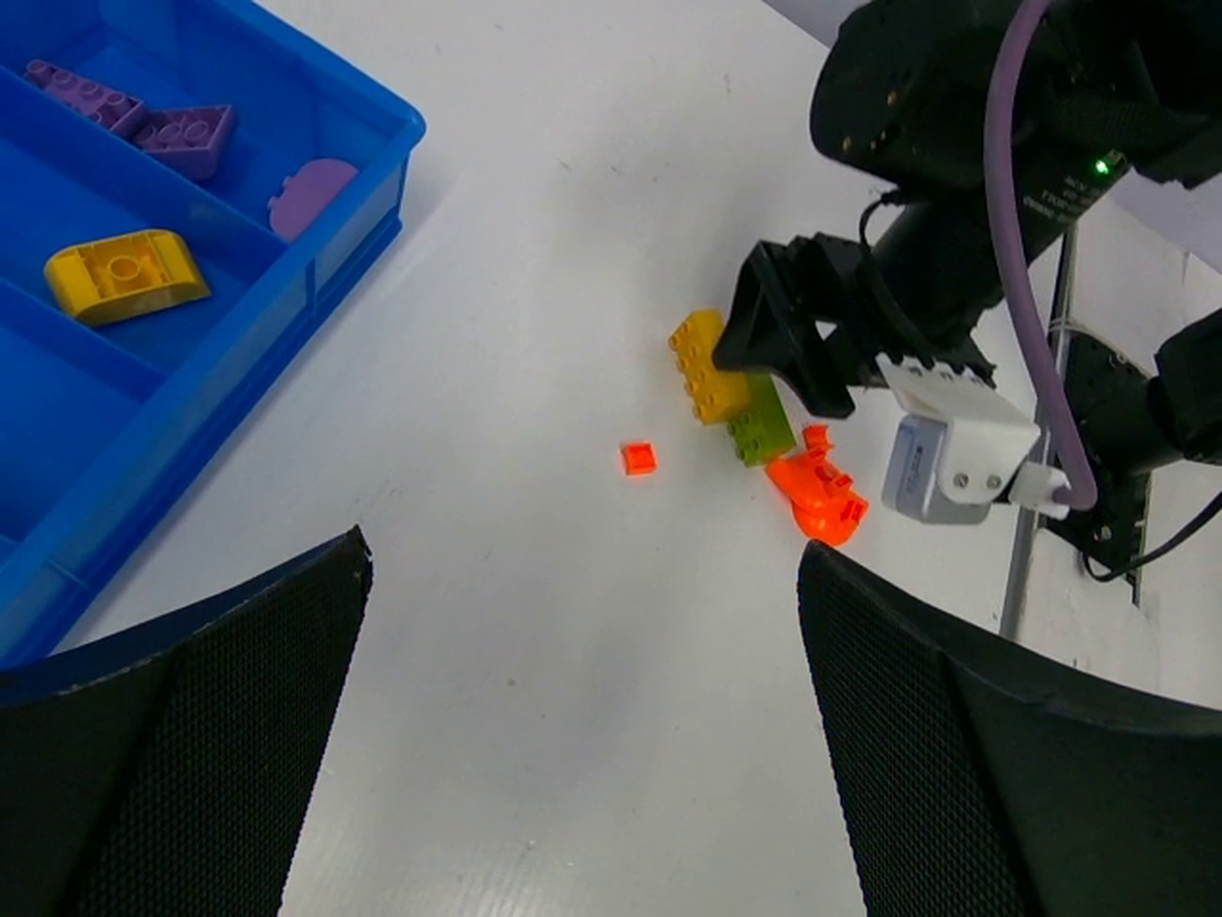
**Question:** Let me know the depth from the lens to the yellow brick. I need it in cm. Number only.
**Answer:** 35.4

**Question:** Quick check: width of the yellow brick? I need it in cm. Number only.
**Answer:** 3.8

